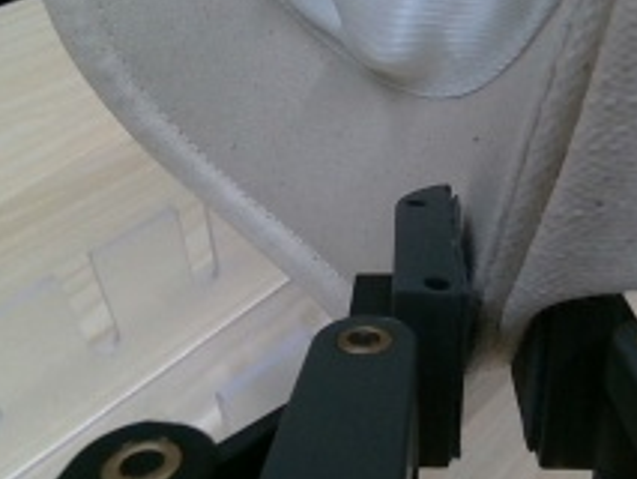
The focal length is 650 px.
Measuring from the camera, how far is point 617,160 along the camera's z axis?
6.6cm

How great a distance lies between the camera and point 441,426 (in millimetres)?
83

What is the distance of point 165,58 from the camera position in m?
0.177

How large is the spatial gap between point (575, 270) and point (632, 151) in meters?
0.017

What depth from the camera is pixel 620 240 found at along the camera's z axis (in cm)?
7.2

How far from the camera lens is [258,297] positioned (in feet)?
0.899

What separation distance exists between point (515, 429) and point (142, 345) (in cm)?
14.4

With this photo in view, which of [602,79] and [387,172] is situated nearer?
[602,79]

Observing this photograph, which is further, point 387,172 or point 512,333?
point 387,172

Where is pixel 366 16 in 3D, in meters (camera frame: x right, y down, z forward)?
(0.011, -0.048, 0.140)

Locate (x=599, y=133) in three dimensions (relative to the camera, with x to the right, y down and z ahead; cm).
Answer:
(3.0, -1.1, 6.5)

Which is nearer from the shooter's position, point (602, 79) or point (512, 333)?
point (602, 79)

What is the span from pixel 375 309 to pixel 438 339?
1.4 centimetres

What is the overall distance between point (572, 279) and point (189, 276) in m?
0.217

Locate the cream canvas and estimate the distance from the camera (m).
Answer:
(297,139), 0.169 m

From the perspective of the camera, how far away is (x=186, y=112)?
0.584 feet

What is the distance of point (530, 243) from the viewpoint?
7.7cm

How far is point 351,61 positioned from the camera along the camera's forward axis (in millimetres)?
162
